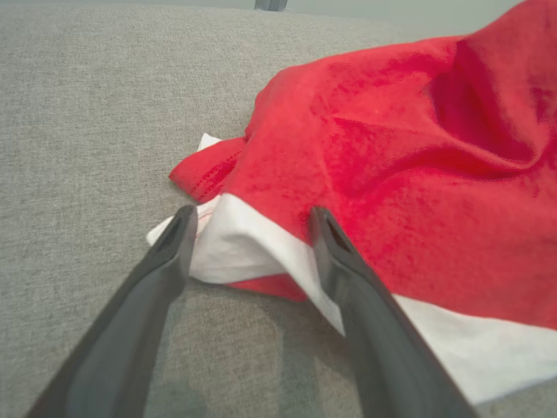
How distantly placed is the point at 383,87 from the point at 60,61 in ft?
0.620

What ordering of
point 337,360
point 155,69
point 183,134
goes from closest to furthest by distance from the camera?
1. point 337,360
2. point 183,134
3. point 155,69

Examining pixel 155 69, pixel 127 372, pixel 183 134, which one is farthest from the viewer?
pixel 155 69

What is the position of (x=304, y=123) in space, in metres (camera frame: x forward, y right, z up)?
(0.108, 0.010, 0.032)

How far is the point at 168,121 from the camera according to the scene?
15.3cm

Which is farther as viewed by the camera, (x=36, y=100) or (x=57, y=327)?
(x=36, y=100)

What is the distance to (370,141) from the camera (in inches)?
4.75

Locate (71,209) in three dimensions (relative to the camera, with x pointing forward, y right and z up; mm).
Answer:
(113, -89, -1)

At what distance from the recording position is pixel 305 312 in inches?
4.77

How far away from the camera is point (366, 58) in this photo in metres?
0.125

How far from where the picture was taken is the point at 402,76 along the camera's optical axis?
0.135m

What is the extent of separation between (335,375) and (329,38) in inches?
10.50

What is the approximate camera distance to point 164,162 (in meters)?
0.137

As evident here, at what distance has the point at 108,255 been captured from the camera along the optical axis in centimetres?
10.9

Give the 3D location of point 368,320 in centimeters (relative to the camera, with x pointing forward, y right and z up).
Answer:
(6.8, 2.0, -2.5)

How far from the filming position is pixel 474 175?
0.419ft

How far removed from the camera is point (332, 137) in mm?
120

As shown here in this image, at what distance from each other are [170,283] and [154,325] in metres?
0.012

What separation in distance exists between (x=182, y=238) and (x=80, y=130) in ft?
0.334

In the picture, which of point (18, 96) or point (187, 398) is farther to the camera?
point (18, 96)

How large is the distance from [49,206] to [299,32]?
24.4 centimetres

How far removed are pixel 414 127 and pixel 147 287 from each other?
11.7 centimetres

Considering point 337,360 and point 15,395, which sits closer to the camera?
point 15,395
